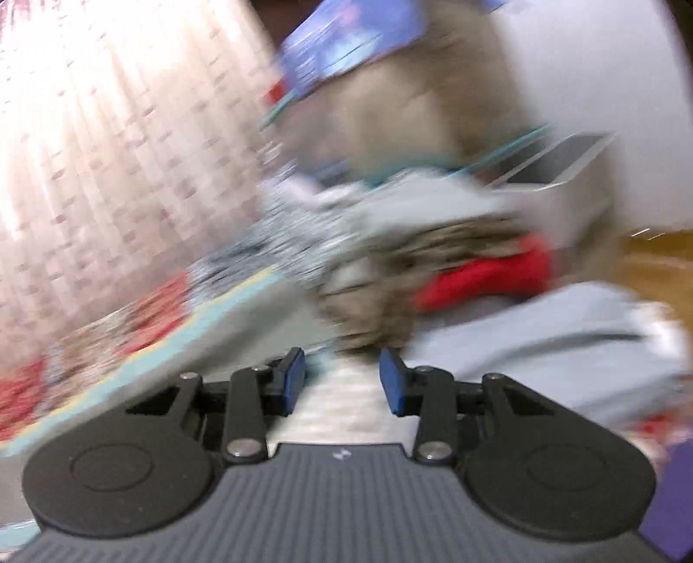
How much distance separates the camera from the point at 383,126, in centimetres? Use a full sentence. The camera sees the point at 383,126 at a depth of 55.9 cm.
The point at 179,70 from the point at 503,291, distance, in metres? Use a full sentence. The actual distance between the point at 179,70 and the point at 503,291 is close to 1.589 m.
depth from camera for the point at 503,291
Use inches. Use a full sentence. Relative to the camera, the point at 503,291 sits at a depth of 13.4 in.
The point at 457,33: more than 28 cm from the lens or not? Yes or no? Yes.
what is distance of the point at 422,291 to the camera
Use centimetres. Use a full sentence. The distance between the lens and the point at 422,291 is 34.0 cm.
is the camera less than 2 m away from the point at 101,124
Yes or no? Yes.
